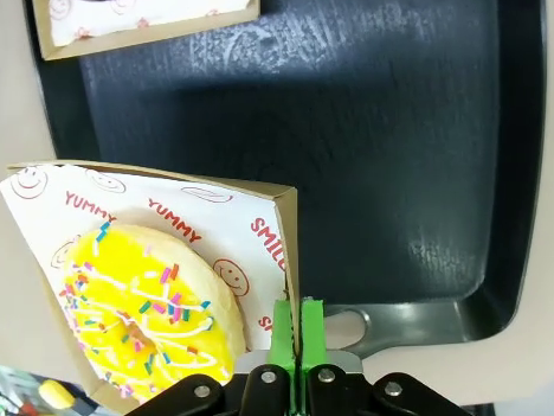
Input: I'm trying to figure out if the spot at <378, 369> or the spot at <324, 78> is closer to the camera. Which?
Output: The spot at <324, 78>.
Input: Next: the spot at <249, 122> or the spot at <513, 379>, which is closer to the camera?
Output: The spot at <249, 122>.
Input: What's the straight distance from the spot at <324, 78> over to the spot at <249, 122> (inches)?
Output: 2.0 inches.
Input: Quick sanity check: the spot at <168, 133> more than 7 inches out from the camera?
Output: Yep.
